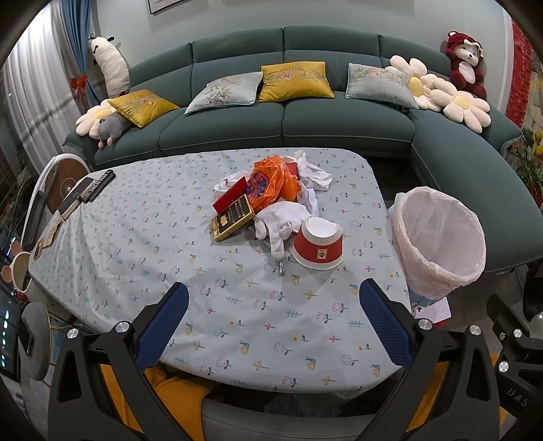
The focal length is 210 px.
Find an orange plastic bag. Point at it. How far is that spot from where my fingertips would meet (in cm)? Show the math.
Where the fingertips would meet: at (271, 274), depth ≈ 13.1 cm
Orange plastic bag: at (270, 181), depth ≈ 38.9 cm
Forward = object depth − fingertip depth = 38.9 − 13.1 = 25.8 cm
Right of the fingertips ≈ -0.3 cm
Down from the fingertips ≈ -10.8 cm
Distance = √(forward² + right² + down²) = √(25.8² + (-0.3)² + (-10.8)²) = 28.0 cm
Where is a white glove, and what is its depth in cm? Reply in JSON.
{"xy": [283, 218], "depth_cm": 36.9}
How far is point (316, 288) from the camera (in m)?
0.314
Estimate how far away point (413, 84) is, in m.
0.976
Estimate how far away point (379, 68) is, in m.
0.961
